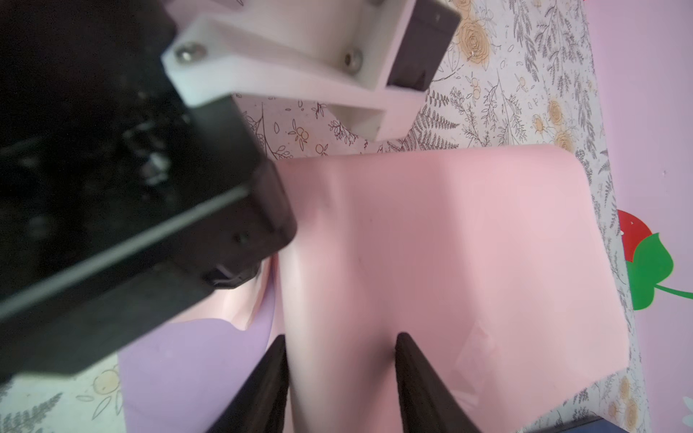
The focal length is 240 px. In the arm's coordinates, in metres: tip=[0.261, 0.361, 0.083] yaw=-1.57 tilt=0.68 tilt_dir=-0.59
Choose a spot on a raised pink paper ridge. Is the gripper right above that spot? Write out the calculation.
Raised pink paper ridge: pixel (338, 285)
Going straight down, the gripper lands at: (339, 349)
Offset right in the picture ≈ -0.002 m
Offset up in the picture ≈ 0.023 m
Picture right, in the arm's axes = (cos(yaw), sin(yaw)) = (cos(-1.57), sin(-1.57)) = (0.001, -1.000)
Picture up, in the arm's axes = (-sin(yaw), cos(yaw)) = (1.000, 0.001)
Move = offset right · picture right + offset up · picture up = -0.002 · (0.001, -1.000) + 0.023 · (1.000, 0.001) = (0.023, 0.002) m
Goal = tip + move = (0.261, 0.361) + (0.023, 0.002) = (0.284, 0.363) m
Length of the move = √(0.023² + 0.002²) = 0.023 m
Lined up (within 0.02 m)? 0.023 ≥ 0.02, so no
